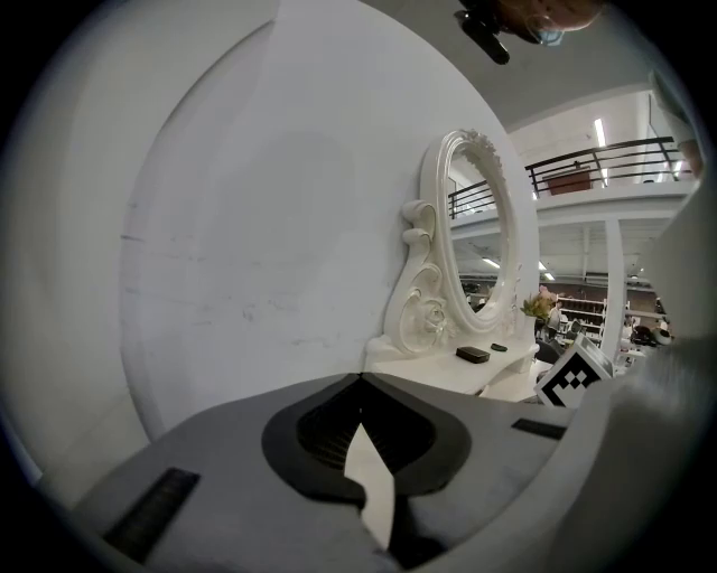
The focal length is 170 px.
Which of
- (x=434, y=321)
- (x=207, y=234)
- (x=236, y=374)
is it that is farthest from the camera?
(x=434, y=321)

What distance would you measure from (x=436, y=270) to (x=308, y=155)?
1.117ft

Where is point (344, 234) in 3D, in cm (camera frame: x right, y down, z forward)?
(-2.7, -9.5, 30.1)

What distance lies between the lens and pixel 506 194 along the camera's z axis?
1.681 feet

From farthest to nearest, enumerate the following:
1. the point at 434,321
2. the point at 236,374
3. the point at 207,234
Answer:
the point at 434,321 → the point at 236,374 → the point at 207,234

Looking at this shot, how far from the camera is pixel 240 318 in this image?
9.27 inches

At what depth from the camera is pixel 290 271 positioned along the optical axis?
267 mm

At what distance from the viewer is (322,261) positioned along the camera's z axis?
0.944 feet

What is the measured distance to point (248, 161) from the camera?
22.0cm

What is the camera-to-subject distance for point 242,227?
0.231 m

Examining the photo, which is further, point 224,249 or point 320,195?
point 320,195

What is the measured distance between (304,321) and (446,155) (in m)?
0.521

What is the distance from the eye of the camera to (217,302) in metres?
0.220

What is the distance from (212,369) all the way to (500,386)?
0.713m

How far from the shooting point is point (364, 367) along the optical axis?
0.323m

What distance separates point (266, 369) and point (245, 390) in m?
0.057

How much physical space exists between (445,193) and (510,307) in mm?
543

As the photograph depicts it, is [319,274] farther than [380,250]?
No

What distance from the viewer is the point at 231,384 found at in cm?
22.6

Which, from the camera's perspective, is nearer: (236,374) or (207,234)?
(207,234)

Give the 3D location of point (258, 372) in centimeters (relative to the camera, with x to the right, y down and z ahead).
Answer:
(-17.4, 14.9, 24.7)

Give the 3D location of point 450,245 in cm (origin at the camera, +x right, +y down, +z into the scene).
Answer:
(20.4, -9.0, 34.3)

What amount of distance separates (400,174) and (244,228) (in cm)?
34.5
